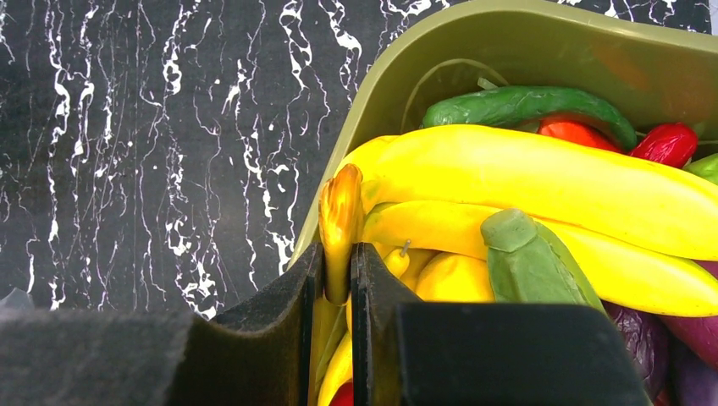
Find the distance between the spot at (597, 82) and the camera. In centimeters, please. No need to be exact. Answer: 22 centimeters
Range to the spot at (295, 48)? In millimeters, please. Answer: 397 millimeters
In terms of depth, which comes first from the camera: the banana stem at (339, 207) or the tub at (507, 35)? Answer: the banana stem
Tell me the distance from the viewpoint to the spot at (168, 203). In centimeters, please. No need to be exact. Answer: 42 centimeters
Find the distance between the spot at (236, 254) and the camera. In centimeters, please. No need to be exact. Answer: 40 centimeters
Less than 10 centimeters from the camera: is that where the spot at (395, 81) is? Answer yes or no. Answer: no
